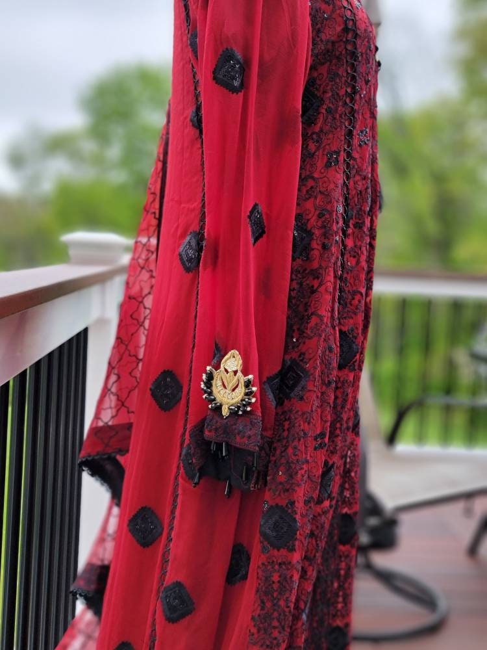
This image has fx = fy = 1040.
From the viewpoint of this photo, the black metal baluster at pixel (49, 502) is 143 centimeters away.
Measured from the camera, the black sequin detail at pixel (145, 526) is 134 centimeters away.
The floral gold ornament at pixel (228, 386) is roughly 6 centimeters across.
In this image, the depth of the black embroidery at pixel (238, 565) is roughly 131 centimeters.
